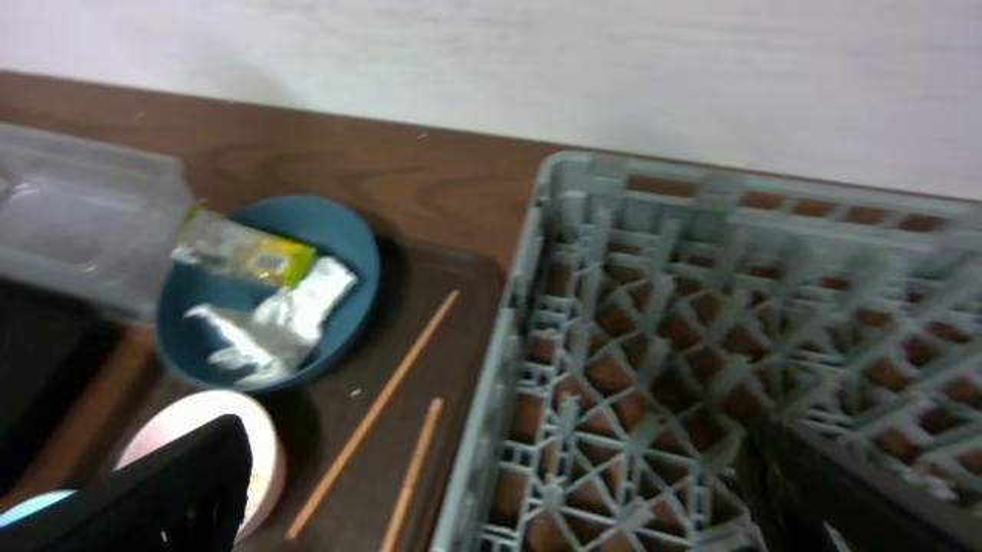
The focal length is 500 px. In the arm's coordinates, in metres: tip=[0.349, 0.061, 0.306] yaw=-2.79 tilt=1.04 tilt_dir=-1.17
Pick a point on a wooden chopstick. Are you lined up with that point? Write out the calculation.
Wooden chopstick: at (407, 362)
Spot straight below the gripper: below the image
Offset right in the image ≈ -0.096 m
Offset up in the image ≈ 0.162 m
Image right, in the arm's axes = (cos(yaw), sin(yaw)) = (cos(-2.79), sin(-2.79)) = (-0.939, -0.344)
Image up, in the arm's axes = (-sin(yaw), cos(yaw)) = (0.344, -0.939)
Move = offset right × image right + offset up × image up = -0.096 × (-0.939, -0.344) + 0.162 × (0.344, -0.939) = (0.146, -0.119) m
Target = tip + move = (0.349, 0.061) + (0.146, -0.119) = (0.495, -0.058) m
Distance to move = √(0.146² + (-0.119)²) = 0.188 m
Lined up (within 0.02 m)? 0.188 ≥ 0.02, so no
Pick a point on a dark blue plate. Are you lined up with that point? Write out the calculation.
Dark blue plate: at (315, 221)
Spot straight below the gripper: below the image
Offset right in the image ≈ -0.194 m
Offset up in the image ≈ 0.301 m
Image right, in the arm's axes = (cos(yaw), sin(yaw)) = (cos(-2.79), sin(-2.79)) = (-0.939, -0.344)
Image up, in the arm's axes = (-sin(yaw), cos(yaw)) = (0.344, -0.939)
Move = offset right × image right + offset up × image up = -0.194 × (-0.939, -0.344) + 0.301 × (0.344, -0.939) = (0.286, -0.216) m
Target = tip + move = (0.349, 0.061) + (0.286, -0.216) = (0.635, -0.155) m
Distance to move = √(0.286² + (-0.216)²) = 0.358 m
Lined up (within 0.02 m)? 0.358 ≥ 0.02, so no
